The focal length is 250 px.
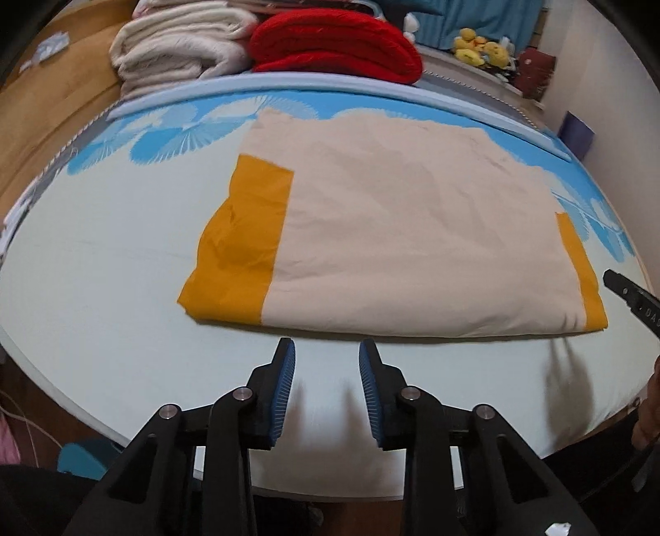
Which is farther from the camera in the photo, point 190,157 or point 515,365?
point 190,157

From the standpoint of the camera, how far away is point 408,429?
2.70 inches

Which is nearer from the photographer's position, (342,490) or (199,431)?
(199,431)

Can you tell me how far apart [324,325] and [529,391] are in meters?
0.252

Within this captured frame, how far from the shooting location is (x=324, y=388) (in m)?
0.202

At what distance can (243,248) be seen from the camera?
0.716 feet

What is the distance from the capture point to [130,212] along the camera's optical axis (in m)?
0.293

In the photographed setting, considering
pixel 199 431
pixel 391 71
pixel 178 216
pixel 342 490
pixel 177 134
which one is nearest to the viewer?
pixel 199 431

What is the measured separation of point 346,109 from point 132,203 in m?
0.491

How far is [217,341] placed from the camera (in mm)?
220

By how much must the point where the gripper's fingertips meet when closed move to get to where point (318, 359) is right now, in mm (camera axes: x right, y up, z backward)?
(-9, -36, -84)

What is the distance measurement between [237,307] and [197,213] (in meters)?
0.176

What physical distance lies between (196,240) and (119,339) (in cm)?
15.3

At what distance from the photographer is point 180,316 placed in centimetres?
23.1

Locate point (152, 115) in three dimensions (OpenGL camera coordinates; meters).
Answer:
(-0.500, 0.463, -0.476)

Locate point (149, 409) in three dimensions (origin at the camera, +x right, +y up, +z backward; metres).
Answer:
(-0.175, -0.127, -0.177)

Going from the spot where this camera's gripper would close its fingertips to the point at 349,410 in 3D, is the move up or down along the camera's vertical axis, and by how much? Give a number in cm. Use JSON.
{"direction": "down", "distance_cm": 7.6}

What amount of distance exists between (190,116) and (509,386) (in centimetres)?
78.8

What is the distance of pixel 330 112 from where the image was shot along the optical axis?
1.585 feet

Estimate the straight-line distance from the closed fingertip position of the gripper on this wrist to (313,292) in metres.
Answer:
0.082

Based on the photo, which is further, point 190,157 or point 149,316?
point 190,157

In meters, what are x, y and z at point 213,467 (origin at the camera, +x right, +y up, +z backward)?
(-0.031, -0.051, -0.049)

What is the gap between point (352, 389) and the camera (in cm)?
20.3

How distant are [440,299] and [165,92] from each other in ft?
2.984

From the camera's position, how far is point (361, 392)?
0.202 m

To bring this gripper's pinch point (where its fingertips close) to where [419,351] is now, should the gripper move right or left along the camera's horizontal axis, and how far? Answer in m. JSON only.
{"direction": "right", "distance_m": 0.085}

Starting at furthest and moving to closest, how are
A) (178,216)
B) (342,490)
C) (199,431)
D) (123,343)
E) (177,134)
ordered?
(177,134), (178,216), (123,343), (342,490), (199,431)
